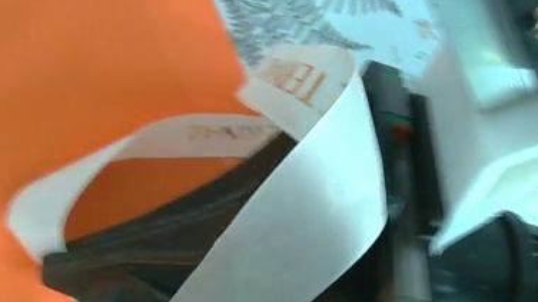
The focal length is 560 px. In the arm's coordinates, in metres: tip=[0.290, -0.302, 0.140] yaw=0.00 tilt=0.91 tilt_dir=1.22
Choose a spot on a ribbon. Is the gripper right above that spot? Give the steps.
Ribbon: at (241, 254)
Going straight down, the gripper lands at: (225, 296)
Gap right in the image ≈ 0.000 m
Gap up in the image ≈ 0.012 m
Image right, in the arm's axes = (cos(yaw), sin(yaw)) = (cos(0.00), sin(0.00)) = (1.000, 0.000)
Image up, in the arm's axes = (-sin(yaw), cos(yaw)) = (0.000, 1.000)
Move = gap right × image right + gap up × image up = 0.000 × (1.000, 0.000) + 0.012 × (0.000, 1.000) = (0.000, 0.012) m
New position = tip + move = (0.290, -0.302) + (0.000, 0.012) = (0.290, -0.290) m
Distance to move = √(0.000² + 0.012²) = 0.012 m
Lined up (within 0.02 m)? 0.012 < 0.02, so yes
